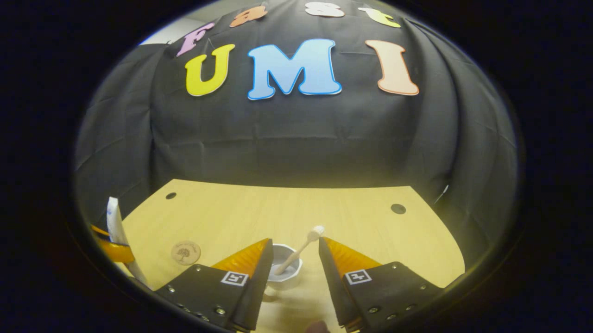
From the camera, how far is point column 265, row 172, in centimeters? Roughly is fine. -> 58 cm
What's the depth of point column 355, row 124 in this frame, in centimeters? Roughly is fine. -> 43 cm
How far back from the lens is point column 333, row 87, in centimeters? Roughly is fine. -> 39 cm
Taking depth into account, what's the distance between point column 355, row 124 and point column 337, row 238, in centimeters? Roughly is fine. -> 39 cm
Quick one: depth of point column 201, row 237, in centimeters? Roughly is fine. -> 29 cm
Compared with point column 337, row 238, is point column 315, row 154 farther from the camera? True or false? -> true
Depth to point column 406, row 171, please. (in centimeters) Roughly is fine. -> 48 cm
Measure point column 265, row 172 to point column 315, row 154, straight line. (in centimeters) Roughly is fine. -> 21 cm
